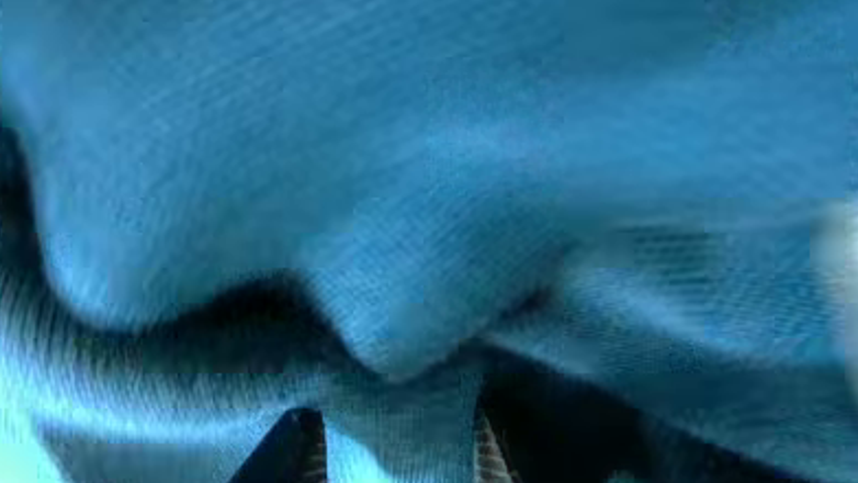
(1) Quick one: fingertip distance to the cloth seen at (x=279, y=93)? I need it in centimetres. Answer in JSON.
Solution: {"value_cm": 5.0}
